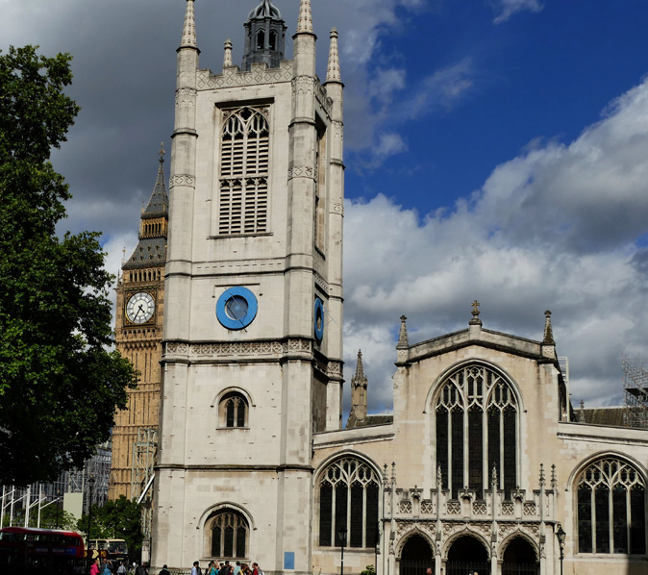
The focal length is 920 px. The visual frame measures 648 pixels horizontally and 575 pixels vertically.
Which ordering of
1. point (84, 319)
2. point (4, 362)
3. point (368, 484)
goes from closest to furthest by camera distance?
point (4, 362)
point (84, 319)
point (368, 484)

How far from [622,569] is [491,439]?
7.77 m

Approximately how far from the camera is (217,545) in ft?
145

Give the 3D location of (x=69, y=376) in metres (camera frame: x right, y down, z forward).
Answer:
(-8.85, 3.10, 32.07)

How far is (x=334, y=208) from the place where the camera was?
52028mm

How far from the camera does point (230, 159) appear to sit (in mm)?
49210

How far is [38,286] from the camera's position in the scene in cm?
2875

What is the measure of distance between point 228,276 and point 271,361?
509 cm

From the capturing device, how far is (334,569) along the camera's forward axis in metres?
42.6

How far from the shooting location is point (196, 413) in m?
45.7

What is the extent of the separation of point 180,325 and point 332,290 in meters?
9.06

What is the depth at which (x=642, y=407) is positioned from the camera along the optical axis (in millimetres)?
62979

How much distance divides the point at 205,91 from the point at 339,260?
11779 millimetres

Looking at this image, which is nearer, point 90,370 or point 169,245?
point 90,370

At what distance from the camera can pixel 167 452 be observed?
44976mm

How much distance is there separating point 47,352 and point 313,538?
19.6 m

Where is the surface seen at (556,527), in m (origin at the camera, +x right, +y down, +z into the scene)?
(9.98, 10.31, 38.96)

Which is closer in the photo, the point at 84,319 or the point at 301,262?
the point at 84,319

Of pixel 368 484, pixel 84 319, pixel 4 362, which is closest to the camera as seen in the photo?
pixel 4 362

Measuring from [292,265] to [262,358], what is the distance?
4.83 metres

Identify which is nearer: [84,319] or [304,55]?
[84,319]

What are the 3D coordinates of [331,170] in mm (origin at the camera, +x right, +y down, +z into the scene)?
(416, -6691, 52603)

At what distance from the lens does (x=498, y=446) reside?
41378mm
